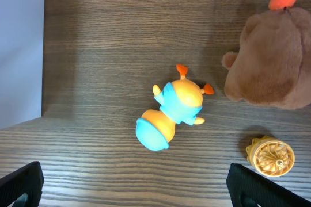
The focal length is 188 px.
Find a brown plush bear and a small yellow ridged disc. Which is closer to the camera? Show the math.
Brown plush bear: pixel (279, 57), depth ≈ 17.5 cm
Small yellow ridged disc: pixel (270, 156), depth ≈ 24.1 cm
Compare the depths: 17.5 < 24.1
Closer: brown plush bear
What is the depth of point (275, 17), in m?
0.195
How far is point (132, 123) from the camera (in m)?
0.282
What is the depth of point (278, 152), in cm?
23.9
